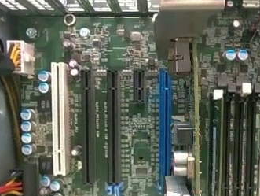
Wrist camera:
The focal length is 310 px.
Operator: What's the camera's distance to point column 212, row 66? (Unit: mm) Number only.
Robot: 245
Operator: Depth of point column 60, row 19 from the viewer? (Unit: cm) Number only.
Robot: 25.6
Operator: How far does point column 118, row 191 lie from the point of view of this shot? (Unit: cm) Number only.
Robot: 23.7
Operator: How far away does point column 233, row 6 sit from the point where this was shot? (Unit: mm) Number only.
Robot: 240
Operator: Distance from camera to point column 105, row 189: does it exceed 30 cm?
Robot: no
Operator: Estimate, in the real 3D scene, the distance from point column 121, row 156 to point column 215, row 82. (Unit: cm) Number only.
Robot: 9.6
